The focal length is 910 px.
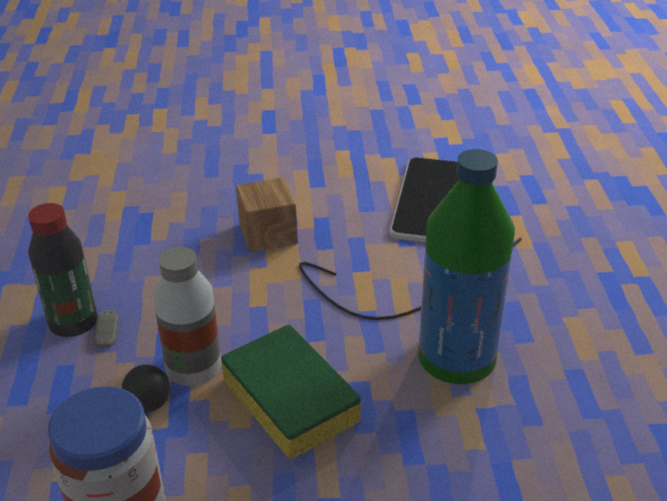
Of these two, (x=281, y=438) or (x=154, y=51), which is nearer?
(x=281, y=438)

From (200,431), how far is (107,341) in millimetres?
137

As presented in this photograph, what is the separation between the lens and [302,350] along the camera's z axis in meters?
0.778

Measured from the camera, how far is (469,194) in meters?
0.690

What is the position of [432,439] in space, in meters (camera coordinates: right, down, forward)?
(0.080, 0.153, 0.738)

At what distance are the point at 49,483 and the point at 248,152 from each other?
495 mm

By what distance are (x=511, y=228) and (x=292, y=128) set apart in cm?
47.6

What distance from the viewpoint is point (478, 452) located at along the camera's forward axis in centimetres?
72.7

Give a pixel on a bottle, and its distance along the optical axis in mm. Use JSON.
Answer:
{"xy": [60, 272], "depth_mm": 791}

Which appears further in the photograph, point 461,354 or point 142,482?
point 461,354

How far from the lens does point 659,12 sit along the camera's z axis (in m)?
1.388

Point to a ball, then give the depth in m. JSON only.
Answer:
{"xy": [147, 386], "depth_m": 0.740}

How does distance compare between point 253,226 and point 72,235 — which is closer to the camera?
point 72,235

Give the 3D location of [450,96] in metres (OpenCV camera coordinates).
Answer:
(0.153, -0.201, 1.187)

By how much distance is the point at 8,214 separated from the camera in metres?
0.990

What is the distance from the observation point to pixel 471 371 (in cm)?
77.8

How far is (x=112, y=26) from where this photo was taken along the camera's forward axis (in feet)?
4.484

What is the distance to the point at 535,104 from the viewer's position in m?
1.168

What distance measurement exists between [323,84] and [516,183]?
324mm
